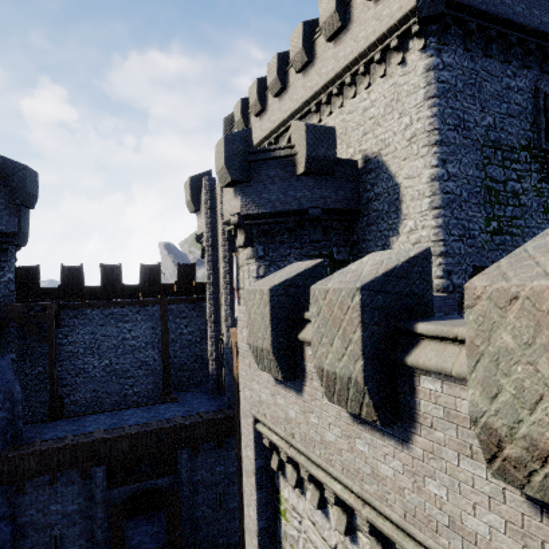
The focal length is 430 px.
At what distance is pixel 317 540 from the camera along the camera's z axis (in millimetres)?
8687

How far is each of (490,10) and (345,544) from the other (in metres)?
16.3

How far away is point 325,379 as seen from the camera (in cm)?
627

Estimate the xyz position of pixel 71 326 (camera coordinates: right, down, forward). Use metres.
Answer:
(-10.27, 2.70, 22.85)

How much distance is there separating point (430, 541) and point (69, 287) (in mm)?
22868

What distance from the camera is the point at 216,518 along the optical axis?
18259 mm

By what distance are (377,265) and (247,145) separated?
42.6ft

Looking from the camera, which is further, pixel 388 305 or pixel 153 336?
pixel 153 336

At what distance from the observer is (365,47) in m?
16.1

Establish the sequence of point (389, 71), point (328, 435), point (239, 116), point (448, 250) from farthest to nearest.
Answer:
point (239, 116) → point (389, 71) → point (448, 250) → point (328, 435)

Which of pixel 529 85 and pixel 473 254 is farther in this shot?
pixel 529 85

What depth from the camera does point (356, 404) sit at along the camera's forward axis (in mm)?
5693

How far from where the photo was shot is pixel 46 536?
1595cm

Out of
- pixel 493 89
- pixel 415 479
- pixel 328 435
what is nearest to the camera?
pixel 415 479

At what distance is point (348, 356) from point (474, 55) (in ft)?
44.2

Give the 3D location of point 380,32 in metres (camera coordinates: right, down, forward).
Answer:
(3.87, -8.71, 15.27)

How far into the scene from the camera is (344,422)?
21.8 ft

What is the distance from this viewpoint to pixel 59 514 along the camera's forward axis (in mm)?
16126

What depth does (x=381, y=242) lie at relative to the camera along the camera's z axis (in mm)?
16169

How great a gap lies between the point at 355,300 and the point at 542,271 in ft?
7.93

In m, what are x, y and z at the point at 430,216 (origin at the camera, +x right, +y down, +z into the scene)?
(5.17, -1.89, 13.80)

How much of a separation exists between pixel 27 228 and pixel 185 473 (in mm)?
13438

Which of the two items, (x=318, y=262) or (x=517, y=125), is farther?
(x=517, y=125)
